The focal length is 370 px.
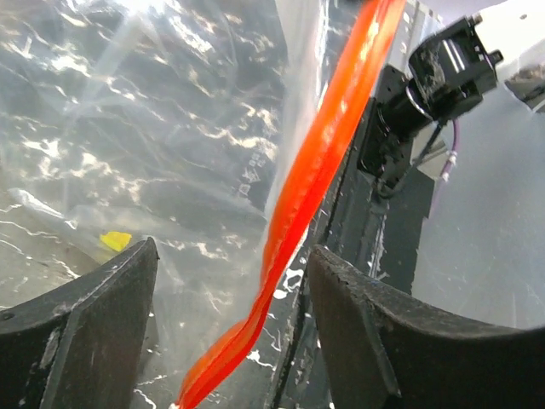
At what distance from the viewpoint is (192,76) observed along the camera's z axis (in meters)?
0.420

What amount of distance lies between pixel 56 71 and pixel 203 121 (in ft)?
0.514

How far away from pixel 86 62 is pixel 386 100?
384 millimetres

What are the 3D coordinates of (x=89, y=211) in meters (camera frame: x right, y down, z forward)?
(-0.166, 0.006, 0.319)

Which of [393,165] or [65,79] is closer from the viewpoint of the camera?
[65,79]

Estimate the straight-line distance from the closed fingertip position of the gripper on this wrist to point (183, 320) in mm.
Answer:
201

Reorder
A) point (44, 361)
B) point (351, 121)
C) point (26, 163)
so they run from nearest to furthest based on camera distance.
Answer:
point (44, 361), point (351, 121), point (26, 163)

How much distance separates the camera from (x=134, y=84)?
384 millimetres

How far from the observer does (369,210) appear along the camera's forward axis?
0.457 m

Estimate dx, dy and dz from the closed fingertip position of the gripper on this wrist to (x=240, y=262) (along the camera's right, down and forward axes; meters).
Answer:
(-0.015, 0.037, 0.215)

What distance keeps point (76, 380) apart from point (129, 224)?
10.65 inches

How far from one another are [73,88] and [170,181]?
13.8 cm

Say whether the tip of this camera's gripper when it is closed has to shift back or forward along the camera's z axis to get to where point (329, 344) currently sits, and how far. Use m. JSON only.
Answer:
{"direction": "back", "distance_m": 0.029}

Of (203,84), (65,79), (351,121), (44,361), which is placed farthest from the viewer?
(203,84)

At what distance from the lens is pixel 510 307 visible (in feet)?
1.638

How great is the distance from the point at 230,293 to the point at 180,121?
190 mm

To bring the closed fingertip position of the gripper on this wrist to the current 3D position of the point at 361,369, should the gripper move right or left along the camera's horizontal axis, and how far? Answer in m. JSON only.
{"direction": "right", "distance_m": 0.038}

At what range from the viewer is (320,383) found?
13.97 inches

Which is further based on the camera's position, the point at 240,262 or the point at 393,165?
the point at 393,165

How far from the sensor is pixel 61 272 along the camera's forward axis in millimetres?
291

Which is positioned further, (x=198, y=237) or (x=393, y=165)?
(x=393, y=165)

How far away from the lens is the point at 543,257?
0.563m

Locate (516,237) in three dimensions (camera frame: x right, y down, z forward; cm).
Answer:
(34.4, 4.7, 55.4)

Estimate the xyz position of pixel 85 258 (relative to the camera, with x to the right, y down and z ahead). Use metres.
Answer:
(-0.162, 0.047, 0.303)

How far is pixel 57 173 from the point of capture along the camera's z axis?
318 mm

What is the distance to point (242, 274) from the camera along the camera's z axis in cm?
35.9

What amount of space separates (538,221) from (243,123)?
0.475 m
